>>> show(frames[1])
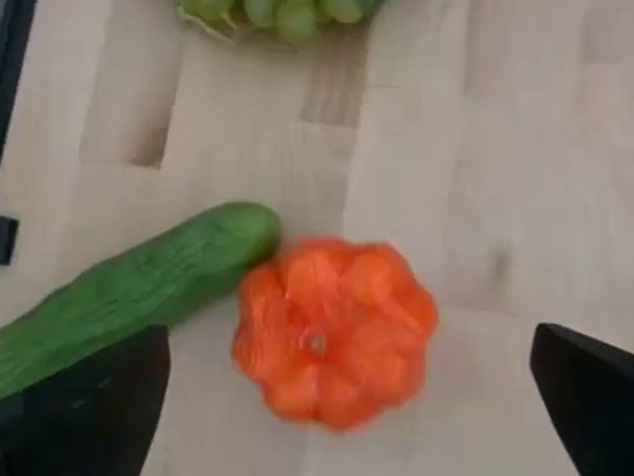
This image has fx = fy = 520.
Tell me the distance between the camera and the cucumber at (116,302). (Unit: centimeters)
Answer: 21.4 cm
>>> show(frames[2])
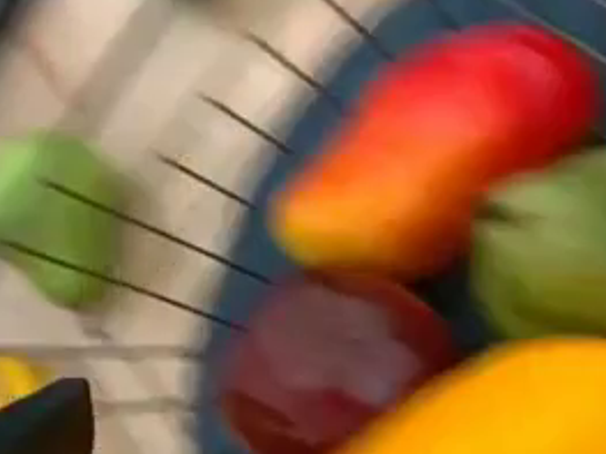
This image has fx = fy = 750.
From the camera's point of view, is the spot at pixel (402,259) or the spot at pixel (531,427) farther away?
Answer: the spot at pixel (402,259)
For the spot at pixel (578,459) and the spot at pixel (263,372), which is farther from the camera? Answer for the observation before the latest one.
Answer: the spot at pixel (263,372)
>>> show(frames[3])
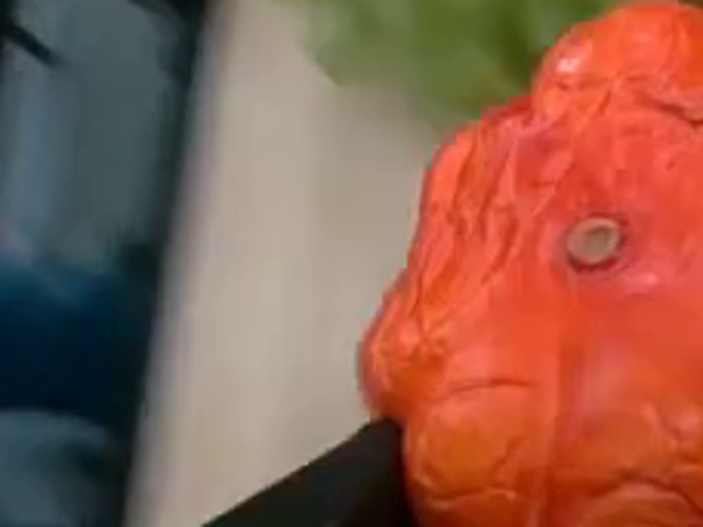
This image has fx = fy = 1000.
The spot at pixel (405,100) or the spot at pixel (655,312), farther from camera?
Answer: the spot at pixel (405,100)
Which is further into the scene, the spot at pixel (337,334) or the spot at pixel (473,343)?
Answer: the spot at pixel (337,334)
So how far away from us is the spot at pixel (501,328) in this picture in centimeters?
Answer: 10.0 cm
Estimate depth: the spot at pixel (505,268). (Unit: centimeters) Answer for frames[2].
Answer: 19.1 cm
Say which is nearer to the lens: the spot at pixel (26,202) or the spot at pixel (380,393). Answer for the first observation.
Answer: the spot at pixel (380,393)
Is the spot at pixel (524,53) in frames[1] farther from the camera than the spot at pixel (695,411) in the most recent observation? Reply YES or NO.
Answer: YES
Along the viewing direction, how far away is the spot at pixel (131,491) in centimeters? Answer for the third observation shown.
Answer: 27.8 cm
